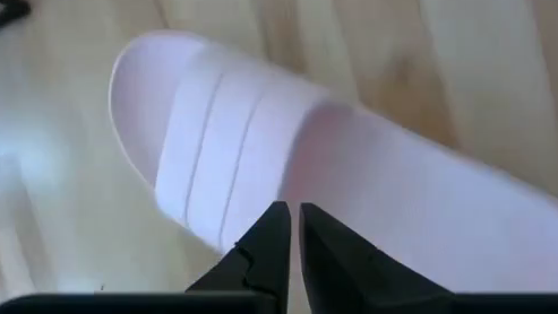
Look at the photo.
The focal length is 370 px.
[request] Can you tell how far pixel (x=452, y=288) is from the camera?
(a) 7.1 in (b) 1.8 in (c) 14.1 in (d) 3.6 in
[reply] a
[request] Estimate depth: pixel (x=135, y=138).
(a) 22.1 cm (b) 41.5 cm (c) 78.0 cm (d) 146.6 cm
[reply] a
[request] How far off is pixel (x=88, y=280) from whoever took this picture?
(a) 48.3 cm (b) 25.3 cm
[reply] b
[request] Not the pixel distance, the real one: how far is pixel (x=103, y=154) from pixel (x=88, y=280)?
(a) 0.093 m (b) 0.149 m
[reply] a
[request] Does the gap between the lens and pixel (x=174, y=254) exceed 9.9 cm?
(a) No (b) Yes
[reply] b
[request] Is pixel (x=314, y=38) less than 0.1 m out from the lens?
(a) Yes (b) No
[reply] b
